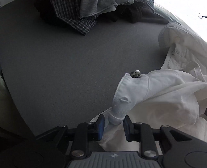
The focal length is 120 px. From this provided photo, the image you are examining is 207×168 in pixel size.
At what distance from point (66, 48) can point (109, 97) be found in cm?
18.6

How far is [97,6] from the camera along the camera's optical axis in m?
0.306

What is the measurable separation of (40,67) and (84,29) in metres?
0.172

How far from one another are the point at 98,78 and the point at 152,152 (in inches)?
9.37

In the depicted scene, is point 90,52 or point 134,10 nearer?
point 90,52

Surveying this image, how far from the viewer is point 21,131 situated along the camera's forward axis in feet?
1.167

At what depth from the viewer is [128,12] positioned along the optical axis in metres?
0.413

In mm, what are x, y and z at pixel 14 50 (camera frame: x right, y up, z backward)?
(-291, 111, -310)

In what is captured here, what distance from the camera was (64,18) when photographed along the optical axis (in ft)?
1.065

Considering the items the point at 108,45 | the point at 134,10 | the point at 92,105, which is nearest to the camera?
the point at 92,105

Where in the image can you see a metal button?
(135, 74)

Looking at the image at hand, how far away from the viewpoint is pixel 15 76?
263 millimetres

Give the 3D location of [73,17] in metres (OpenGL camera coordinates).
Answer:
(-0.099, 0.215, -0.343)

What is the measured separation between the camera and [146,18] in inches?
18.52

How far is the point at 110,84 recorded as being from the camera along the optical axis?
0.282 metres

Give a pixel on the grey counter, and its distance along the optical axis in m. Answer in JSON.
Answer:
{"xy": [64, 61], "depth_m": 0.301}

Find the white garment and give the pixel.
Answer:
[179, 87]

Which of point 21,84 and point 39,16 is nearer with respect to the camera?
point 21,84

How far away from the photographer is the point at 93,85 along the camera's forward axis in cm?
27.5

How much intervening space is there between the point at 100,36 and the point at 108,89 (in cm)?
19.1
